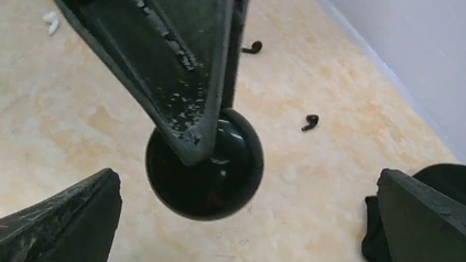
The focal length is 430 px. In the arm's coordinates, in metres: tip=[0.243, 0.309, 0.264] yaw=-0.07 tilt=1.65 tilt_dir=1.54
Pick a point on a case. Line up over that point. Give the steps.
Case: at (207, 167)
Spot straight below the gripper: (221, 223)
Offset right in the image ≈ -0.012 m
Offset up in the image ≈ 0.014 m
Image right, in the arm's axes = (cos(yaw), sin(yaw)) = (cos(-0.07), sin(-0.07)) = (0.998, -0.070)
Image up, in the arm's axes = (-sin(yaw), cos(yaw)) = (0.070, 0.998)
Move = offset right × image right + offset up × image up = -0.012 × (0.998, -0.070) + 0.014 × (0.070, 0.998) = (-0.011, 0.015) m
Target = tip + move = (0.243, 0.309) + (-0.011, 0.015) = (0.232, 0.324) m
Length of the move = √((-0.011)² + 0.015²) = 0.019 m
Lined up already (within 0.02 m)? 0.019 < 0.02, so yes
